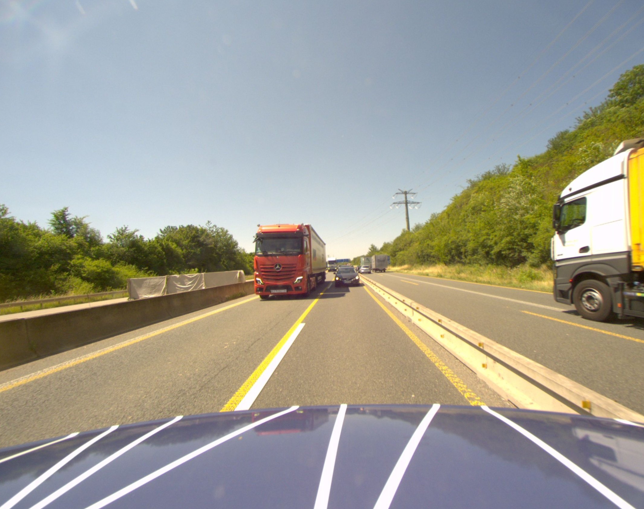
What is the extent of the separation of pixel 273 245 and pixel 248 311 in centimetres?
504

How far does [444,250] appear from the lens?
109ft

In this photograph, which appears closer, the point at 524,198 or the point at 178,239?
the point at 524,198

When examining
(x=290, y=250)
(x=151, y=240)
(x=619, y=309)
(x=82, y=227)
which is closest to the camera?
(x=619, y=309)

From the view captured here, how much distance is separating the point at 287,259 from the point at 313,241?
4.28 m

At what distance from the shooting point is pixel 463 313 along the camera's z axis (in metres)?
8.36

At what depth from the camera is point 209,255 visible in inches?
2443

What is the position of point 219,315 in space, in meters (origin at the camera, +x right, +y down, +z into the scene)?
(-3.68, 2.24, 10.27)

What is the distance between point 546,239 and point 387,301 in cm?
1046

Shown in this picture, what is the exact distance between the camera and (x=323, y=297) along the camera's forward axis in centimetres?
1447

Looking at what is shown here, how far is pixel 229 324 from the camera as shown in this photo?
846cm

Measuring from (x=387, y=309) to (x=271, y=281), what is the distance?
19.5 feet

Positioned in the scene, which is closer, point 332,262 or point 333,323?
point 333,323

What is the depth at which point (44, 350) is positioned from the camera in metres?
5.84

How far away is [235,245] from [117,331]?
73852 mm

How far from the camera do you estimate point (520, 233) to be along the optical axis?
18.2 m

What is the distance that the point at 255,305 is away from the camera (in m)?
12.5

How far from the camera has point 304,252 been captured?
13.4 metres

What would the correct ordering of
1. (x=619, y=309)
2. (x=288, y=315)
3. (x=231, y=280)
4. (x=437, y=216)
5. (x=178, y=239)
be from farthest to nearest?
(x=178, y=239), (x=437, y=216), (x=231, y=280), (x=288, y=315), (x=619, y=309)

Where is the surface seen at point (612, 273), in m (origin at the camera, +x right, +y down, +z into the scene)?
(6.30, 0.40, 5.41)

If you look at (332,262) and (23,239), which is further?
(332,262)

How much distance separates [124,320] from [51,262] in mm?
32442

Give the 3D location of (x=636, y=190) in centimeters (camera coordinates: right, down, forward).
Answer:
(624, -127, 499)
